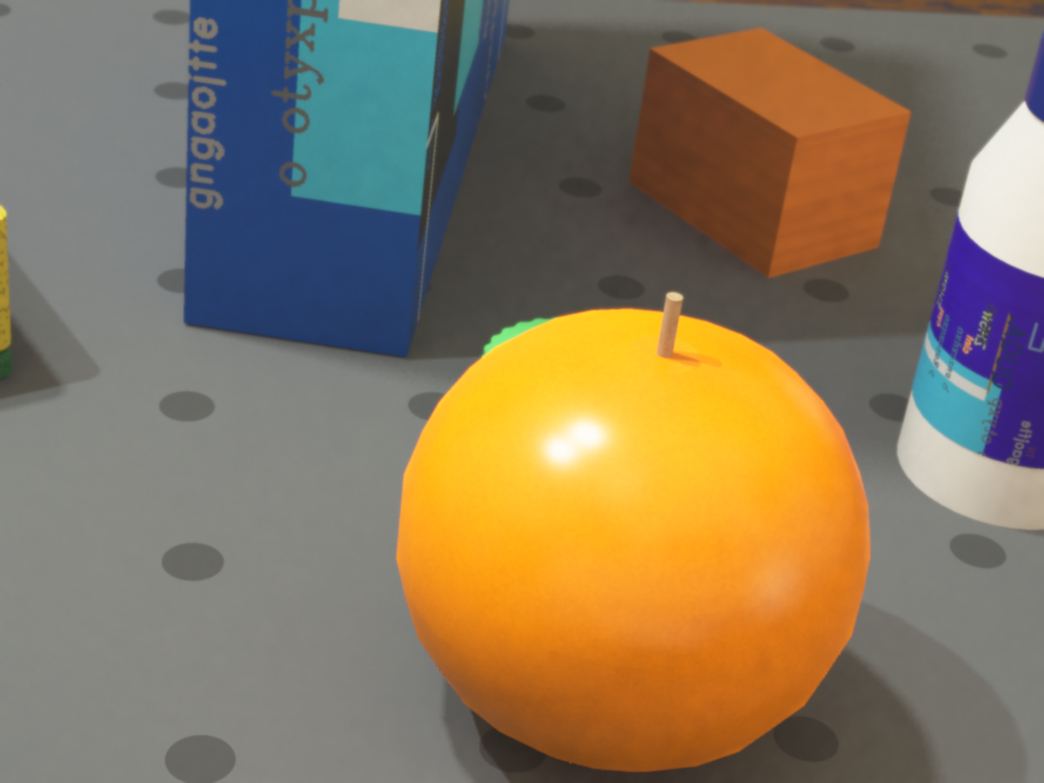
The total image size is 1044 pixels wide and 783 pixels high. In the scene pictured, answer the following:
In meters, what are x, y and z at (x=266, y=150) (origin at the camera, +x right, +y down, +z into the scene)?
(-0.052, -0.050, 0.395)

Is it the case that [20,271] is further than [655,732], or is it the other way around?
[20,271]

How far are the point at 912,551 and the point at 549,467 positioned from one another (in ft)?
0.408

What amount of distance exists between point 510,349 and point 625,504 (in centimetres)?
3.9

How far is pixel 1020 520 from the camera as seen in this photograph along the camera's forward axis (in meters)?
0.389

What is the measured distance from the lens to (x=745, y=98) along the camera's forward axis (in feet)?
1.522

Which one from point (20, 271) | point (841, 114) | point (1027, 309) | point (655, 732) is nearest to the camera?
point (655, 732)

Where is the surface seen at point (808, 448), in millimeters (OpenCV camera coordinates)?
(43, 9, 291)

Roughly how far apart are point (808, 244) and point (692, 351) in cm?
18.2

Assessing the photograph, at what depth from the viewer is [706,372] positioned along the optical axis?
0.959 ft

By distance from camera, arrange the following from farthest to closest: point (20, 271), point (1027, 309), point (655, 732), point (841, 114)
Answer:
point (841, 114) → point (20, 271) → point (1027, 309) → point (655, 732)

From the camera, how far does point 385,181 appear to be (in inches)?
15.58

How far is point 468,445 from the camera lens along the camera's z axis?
11.44 inches

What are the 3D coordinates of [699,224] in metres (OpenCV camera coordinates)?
(0.045, -0.042, 0.485)

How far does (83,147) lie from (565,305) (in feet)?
0.439

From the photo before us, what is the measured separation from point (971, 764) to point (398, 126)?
0.167m

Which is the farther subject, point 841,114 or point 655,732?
point 841,114

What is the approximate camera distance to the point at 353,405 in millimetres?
401

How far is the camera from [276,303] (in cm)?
41.4

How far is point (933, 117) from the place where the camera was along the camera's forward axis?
56.3 centimetres

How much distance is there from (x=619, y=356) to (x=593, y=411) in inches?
0.51

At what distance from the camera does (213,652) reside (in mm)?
332
